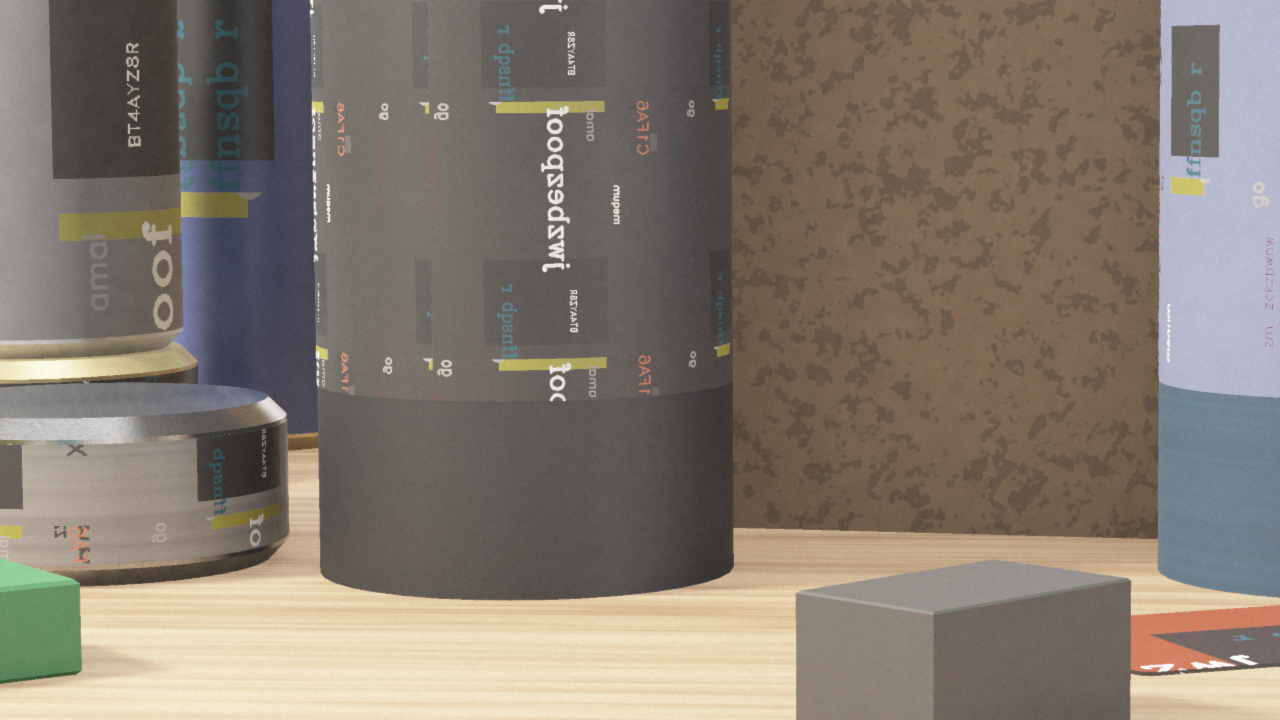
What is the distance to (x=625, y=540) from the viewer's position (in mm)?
662

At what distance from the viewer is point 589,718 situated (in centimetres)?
53.9

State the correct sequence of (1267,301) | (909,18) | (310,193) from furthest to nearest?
1. (310,193)
2. (909,18)
3. (1267,301)

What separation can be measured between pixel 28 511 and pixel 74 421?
0.068ft

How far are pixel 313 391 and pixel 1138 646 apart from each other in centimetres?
37.1

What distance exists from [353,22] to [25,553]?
12.8cm

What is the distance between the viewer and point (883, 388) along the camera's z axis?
0.75m

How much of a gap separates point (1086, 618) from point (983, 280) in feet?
0.75

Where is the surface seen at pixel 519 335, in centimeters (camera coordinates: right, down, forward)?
(-2.4, -0.5, 65.3)

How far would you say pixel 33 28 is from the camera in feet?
2.64

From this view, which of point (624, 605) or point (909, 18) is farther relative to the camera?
point (909, 18)

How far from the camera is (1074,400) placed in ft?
2.42

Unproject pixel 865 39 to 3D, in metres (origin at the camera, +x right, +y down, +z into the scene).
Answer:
(0.051, -0.072, 0.742)

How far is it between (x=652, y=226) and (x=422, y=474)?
6.8 cm

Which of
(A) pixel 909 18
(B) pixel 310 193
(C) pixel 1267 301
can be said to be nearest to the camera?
(C) pixel 1267 301

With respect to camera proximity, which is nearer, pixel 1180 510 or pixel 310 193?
pixel 1180 510

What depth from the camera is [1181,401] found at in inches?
26.40

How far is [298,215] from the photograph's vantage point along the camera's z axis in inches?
35.86

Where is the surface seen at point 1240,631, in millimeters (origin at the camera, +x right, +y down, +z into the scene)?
(112, 50, 611)

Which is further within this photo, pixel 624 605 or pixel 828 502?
pixel 828 502

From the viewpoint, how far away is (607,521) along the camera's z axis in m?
0.66

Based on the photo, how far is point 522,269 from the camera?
2.140 feet

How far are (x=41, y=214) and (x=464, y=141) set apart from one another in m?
0.20
